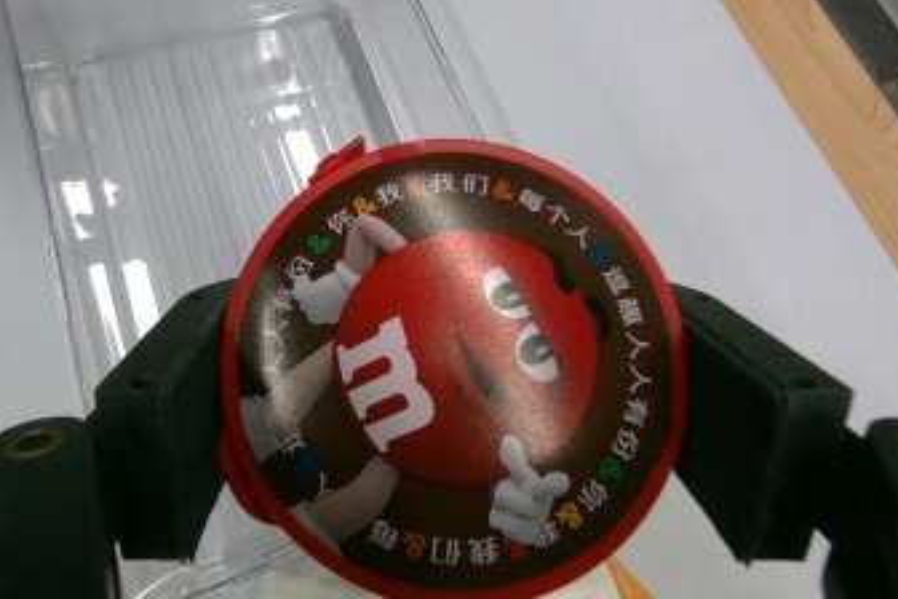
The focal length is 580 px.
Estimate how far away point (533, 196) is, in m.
0.084
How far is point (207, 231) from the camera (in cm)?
27.3
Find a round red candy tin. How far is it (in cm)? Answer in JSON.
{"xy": [450, 365], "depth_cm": 8.0}
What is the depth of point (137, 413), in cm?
6.5
